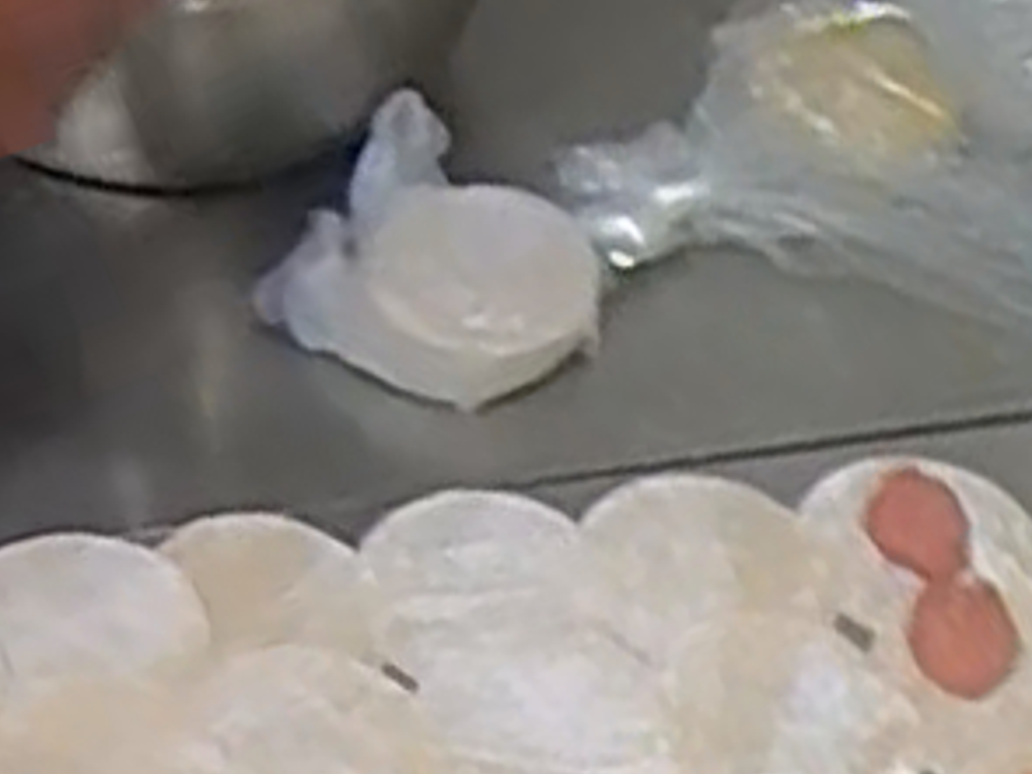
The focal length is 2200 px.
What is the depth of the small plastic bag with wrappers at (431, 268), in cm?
79.1
